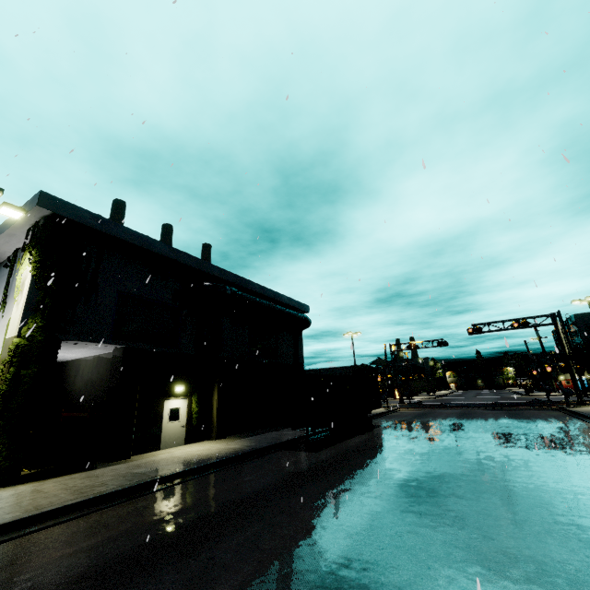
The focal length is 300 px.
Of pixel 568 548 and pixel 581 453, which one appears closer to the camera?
pixel 568 548

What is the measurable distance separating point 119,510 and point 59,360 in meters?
14.0

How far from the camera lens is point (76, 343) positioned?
41.8ft

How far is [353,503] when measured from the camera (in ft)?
24.9

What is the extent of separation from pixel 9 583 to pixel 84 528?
6.78 ft

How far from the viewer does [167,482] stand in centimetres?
999

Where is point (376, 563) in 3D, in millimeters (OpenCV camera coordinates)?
(1372, 4519, 4961)

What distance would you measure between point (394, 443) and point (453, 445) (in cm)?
273

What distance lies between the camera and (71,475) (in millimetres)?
10789

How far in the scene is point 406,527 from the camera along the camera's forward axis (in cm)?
617

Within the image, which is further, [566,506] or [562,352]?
[562,352]

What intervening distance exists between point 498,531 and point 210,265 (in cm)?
1749

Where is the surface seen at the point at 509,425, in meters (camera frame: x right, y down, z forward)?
(14.28, 8.69, 19.66)

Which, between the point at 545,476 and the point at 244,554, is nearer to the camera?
the point at 244,554

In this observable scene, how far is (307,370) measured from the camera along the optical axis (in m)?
79.6

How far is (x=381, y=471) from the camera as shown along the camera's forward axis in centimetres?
1036

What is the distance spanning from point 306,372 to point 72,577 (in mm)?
76831

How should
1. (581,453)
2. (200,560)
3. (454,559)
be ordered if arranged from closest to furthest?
(454,559)
(200,560)
(581,453)

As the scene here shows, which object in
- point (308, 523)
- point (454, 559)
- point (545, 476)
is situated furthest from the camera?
point (545, 476)

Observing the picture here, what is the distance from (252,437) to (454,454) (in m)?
11.0

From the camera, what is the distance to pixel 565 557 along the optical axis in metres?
4.89

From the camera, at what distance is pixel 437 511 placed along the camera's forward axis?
690 centimetres

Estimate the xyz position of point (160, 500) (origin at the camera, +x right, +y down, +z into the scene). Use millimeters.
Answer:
(-3879, 5932, 8531)
